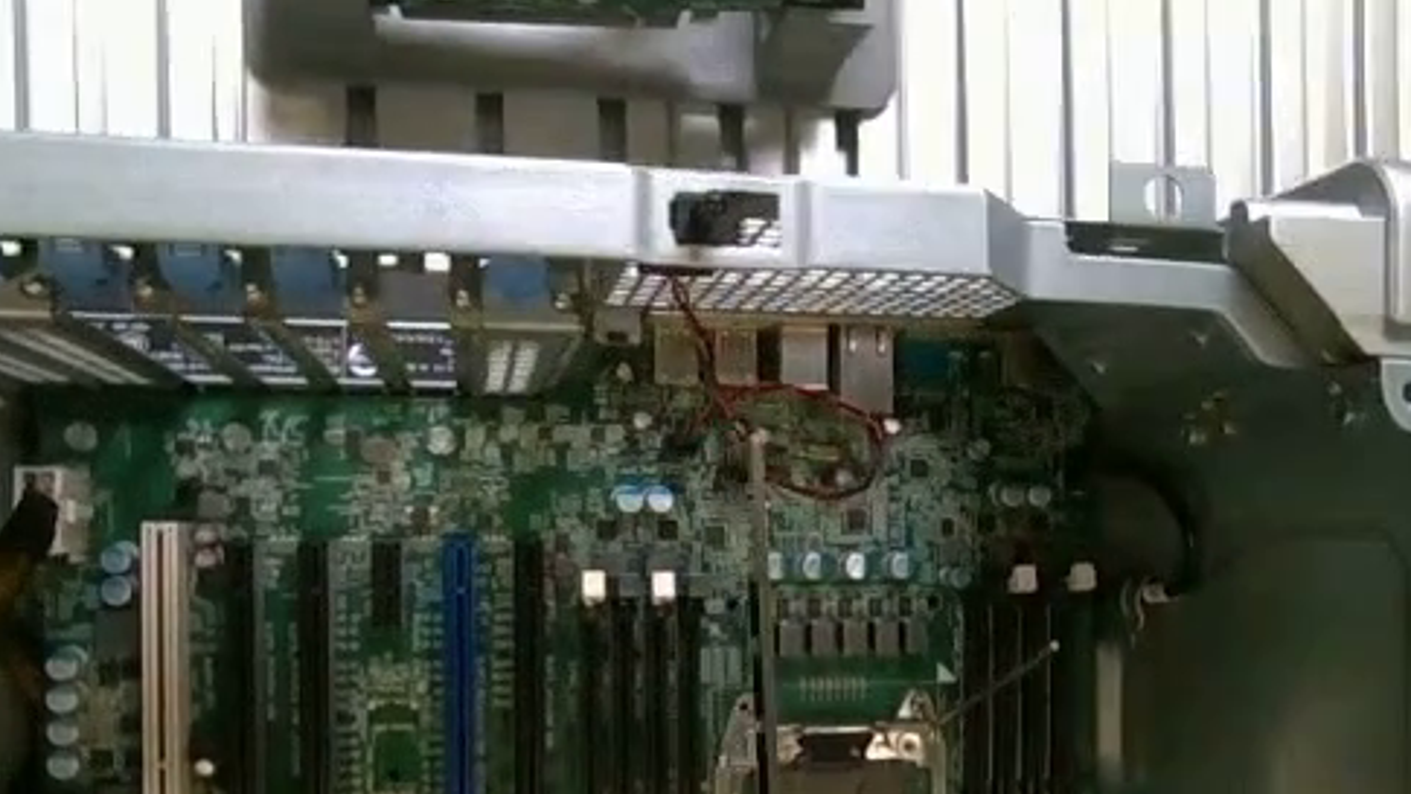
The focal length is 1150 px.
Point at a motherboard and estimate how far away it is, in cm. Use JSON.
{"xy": [402, 661], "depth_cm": 34.3}
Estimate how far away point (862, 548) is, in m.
0.368
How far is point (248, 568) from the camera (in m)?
0.325
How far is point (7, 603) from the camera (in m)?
0.260
